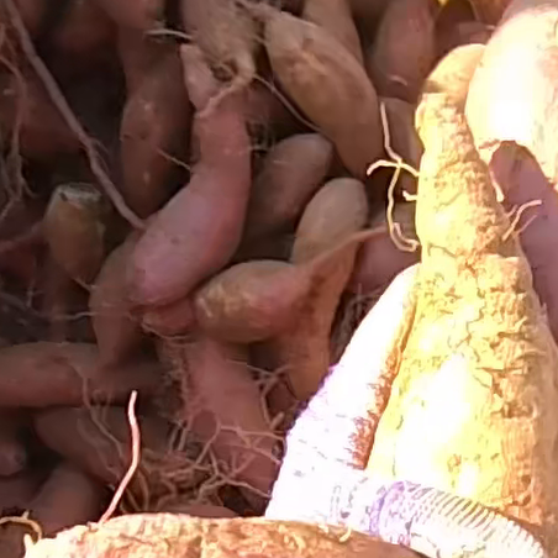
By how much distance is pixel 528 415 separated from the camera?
0.152m

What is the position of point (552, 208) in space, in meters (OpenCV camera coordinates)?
(0.065, -0.017, 0.184)

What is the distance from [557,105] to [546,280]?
0.042 m

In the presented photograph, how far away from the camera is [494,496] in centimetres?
14.7

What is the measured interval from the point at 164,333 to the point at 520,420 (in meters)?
0.357

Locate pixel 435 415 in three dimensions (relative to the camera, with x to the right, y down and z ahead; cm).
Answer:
(3.2, 2.8, 15.5)

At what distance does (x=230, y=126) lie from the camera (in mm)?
437

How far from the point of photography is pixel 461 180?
0.555 ft

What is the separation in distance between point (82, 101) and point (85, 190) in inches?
2.47

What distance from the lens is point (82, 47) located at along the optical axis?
21.51 inches

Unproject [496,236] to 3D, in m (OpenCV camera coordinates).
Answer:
(0.047, -0.009, 0.166)

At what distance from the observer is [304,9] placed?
491 millimetres

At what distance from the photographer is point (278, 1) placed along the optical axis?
19.10 inches

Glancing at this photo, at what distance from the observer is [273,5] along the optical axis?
485mm

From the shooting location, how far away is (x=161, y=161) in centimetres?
50.4

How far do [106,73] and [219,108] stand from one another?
6.56 inches
